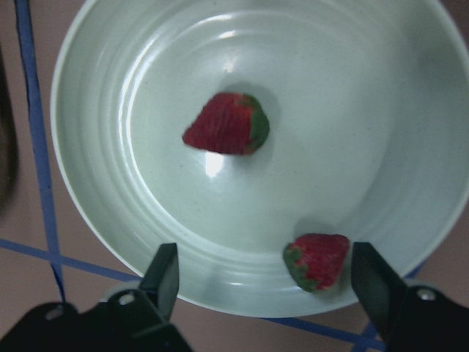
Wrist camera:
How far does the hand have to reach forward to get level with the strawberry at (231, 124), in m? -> 0.008
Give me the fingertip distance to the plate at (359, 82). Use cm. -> 8.9
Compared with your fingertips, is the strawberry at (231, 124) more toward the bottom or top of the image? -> Top
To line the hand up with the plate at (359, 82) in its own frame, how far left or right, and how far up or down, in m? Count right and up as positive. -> (0.041, 0.079)
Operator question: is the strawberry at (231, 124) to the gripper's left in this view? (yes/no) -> Yes
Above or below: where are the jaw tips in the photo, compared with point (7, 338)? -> Above
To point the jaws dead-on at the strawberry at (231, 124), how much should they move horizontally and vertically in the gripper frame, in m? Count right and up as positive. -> (-0.016, 0.061)
